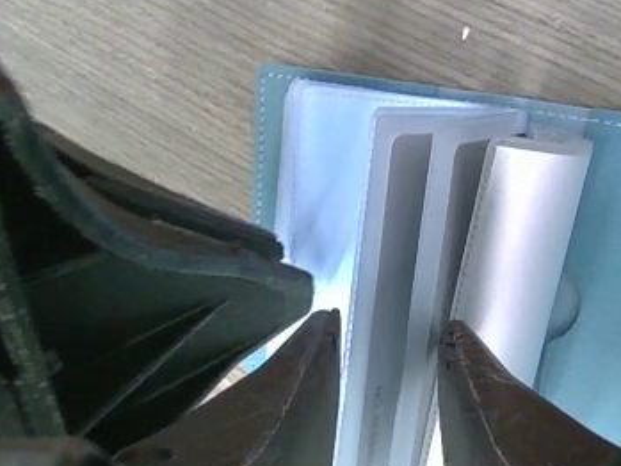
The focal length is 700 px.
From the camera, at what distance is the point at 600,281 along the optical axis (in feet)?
0.57

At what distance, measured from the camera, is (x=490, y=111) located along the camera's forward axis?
6.38 inches

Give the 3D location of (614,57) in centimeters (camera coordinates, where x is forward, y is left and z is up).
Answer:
(16.7, -7.6, 4.4)

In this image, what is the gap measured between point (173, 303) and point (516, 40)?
0.357 ft

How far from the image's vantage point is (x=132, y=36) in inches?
9.63

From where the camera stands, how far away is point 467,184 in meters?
0.15

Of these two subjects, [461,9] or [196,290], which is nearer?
[196,290]

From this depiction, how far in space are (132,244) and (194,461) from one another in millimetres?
64

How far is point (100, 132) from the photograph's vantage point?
26.0 centimetres

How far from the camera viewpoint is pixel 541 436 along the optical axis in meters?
0.08

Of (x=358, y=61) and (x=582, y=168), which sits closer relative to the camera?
(x=582, y=168)

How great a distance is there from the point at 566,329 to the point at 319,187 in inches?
3.14

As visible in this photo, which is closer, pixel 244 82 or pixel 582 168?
pixel 582 168

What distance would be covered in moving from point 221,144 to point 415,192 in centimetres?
10.7

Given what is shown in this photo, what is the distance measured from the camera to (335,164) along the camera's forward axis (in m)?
0.20

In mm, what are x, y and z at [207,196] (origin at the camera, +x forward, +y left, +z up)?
(241, 34, 12)

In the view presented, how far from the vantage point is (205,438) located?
8.2 cm

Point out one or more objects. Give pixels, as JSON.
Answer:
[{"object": "clear sleeves", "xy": [415, 214]}]
